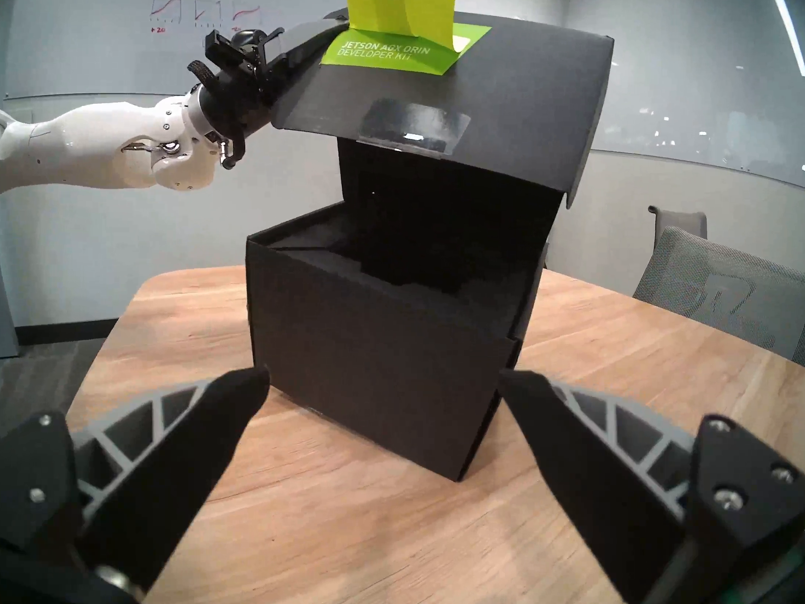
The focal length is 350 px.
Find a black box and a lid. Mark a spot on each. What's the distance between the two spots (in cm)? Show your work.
Black box: pixel (392, 299), depth ≈ 24.6 cm
Lid: pixel (516, 107), depth ≈ 24.1 cm
Difference in the image plane ≈ 16.1 cm
Depth difference = 24.6 − 24.1 = 0.5 cm
Straight-line distance = √(difference in the image plane² + depth difference²) = √(16.1² + 0.5²) = 16.1 cm
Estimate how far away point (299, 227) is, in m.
0.348
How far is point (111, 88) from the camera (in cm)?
138.4
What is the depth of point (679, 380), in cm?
44.9
